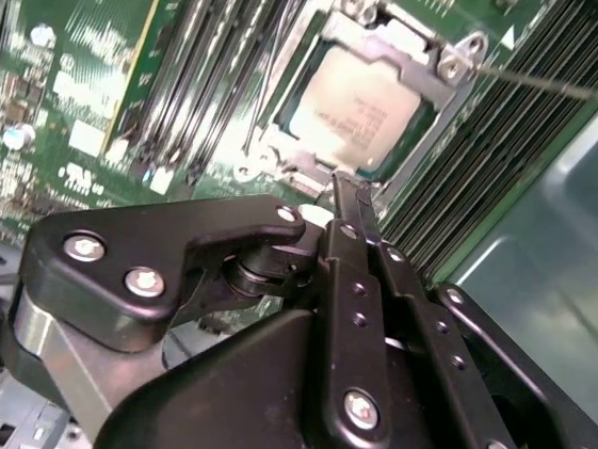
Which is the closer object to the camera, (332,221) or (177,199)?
(332,221)

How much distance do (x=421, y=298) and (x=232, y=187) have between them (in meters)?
0.115

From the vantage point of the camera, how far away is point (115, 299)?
6.5cm

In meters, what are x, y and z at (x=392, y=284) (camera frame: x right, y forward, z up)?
(0.024, 0.108, -0.015)

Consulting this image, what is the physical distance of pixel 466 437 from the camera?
6.6 centimetres

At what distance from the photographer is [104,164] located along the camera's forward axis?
0.192 meters

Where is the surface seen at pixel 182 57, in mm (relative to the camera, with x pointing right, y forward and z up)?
(-45, 166, 65)

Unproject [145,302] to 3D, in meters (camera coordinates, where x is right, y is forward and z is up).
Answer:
(-0.024, 0.067, -0.012)

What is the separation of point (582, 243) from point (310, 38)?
13.1cm

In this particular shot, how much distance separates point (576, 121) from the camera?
178 millimetres

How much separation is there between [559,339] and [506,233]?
6.2 cm

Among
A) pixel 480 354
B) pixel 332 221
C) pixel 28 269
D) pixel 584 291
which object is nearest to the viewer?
pixel 28 269

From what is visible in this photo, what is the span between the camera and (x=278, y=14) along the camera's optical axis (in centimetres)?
16.0

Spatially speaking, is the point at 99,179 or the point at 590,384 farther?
the point at 99,179

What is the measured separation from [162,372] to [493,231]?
17.9 centimetres

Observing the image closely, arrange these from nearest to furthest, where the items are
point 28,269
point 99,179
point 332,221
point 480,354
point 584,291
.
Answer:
point 28,269 → point 480,354 → point 332,221 → point 584,291 → point 99,179

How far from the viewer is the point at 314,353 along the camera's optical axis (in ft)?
0.246

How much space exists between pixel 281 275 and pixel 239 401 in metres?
0.053

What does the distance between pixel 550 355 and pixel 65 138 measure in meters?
0.214

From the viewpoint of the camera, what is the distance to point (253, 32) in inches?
6.41

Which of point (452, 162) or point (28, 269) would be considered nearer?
point (28, 269)

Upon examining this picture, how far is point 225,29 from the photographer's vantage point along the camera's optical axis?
162mm

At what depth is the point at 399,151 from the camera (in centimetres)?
18.1
